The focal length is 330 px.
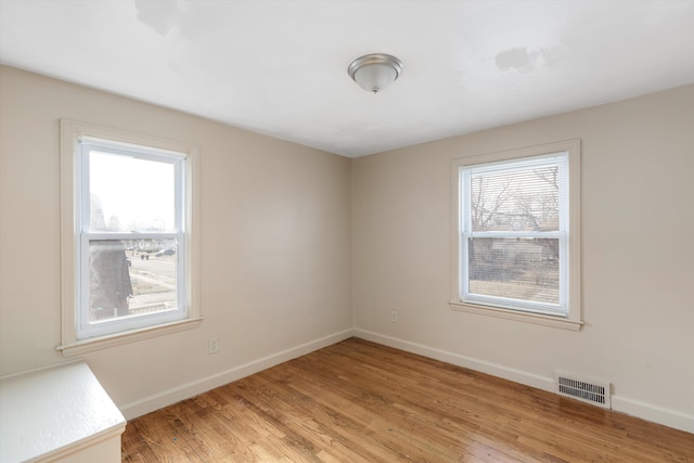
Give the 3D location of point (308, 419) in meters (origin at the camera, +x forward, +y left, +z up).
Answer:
(2.44, 0.29, -1.40)

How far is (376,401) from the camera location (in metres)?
2.68

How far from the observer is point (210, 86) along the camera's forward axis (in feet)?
7.39

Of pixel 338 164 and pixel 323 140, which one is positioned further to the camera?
pixel 338 164

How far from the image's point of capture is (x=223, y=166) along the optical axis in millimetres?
3016

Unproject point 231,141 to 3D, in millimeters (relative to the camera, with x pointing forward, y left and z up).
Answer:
(3076, 1084, 845)

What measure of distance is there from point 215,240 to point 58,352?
1.29 metres

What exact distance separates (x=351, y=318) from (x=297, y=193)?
6.07 feet

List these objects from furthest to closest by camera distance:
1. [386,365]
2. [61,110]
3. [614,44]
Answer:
[386,365] → [61,110] → [614,44]

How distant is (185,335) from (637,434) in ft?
11.1

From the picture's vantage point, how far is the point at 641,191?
7.98 ft

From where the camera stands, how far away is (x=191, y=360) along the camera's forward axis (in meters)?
2.79

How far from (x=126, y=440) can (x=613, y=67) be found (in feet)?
12.8

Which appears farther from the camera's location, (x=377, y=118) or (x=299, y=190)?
(x=299, y=190)

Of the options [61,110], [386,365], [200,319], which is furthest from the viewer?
[386,365]

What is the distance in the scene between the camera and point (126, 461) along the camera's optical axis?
1977mm

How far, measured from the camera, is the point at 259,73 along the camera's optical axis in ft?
6.79

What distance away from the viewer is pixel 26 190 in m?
2.02

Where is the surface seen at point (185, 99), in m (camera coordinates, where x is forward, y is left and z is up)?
(2.47, 1.21, 1.00)

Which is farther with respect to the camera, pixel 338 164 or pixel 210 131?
pixel 338 164

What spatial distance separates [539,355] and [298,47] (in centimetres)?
307

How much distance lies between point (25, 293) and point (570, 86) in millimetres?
3798

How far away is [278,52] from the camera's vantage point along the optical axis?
1.83 m
